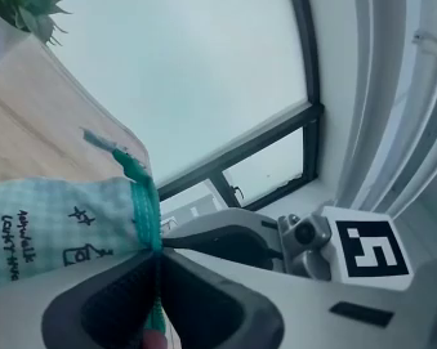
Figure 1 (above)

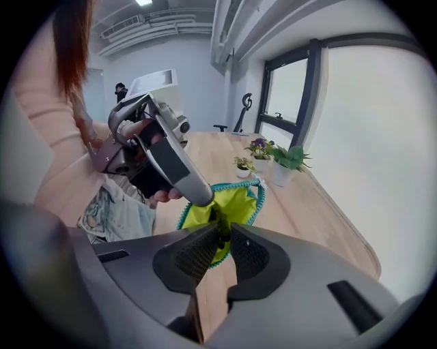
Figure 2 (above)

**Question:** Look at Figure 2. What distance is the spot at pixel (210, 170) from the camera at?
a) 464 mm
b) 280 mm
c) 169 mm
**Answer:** a

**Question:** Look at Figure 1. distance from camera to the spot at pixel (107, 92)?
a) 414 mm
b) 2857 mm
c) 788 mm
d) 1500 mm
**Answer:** c

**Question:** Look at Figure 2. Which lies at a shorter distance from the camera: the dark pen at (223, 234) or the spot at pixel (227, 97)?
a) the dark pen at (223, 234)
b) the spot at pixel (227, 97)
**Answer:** a

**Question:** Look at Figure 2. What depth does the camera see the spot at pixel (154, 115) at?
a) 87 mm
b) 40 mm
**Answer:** a

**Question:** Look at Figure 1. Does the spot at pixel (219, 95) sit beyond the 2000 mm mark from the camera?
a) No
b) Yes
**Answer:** a

